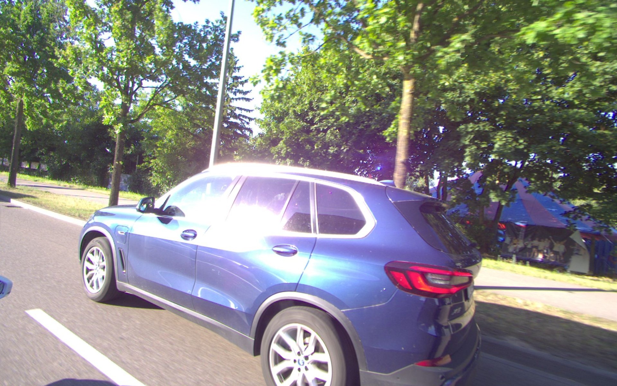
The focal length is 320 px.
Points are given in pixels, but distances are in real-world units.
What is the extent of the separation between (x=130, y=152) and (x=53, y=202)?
1830 centimetres

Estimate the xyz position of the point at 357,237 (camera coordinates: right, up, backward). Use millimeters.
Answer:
(327, -240, -2182)

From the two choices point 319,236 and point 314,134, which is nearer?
point 319,236

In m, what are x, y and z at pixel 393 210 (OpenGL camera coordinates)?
(0.60, -0.06, -2.29)

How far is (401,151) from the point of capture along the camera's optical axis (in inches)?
229

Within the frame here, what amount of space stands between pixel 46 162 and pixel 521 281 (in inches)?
1673

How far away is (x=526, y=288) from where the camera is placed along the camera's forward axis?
6.97m

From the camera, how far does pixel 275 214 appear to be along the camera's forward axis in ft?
8.99

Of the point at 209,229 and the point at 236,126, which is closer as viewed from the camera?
the point at 209,229

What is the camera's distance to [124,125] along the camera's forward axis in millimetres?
10805

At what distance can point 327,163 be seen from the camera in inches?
635

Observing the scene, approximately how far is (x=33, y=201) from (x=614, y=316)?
55.4ft

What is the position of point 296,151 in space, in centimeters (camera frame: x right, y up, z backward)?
(-73, 250, -1660)

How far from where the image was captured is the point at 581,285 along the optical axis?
799 centimetres

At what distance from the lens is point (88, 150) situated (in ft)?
96.7

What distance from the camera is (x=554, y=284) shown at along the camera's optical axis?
7.66 meters

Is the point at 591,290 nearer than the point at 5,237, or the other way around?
the point at 5,237

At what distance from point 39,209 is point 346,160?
11349 millimetres

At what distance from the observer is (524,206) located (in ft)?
73.0

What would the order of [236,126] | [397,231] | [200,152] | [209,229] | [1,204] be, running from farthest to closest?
[236,126], [200,152], [1,204], [209,229], [397,231]

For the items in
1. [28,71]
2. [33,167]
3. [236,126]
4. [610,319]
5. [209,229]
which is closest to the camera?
[209,229]

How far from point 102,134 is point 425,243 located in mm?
35104

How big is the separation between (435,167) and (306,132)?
7.89 meters
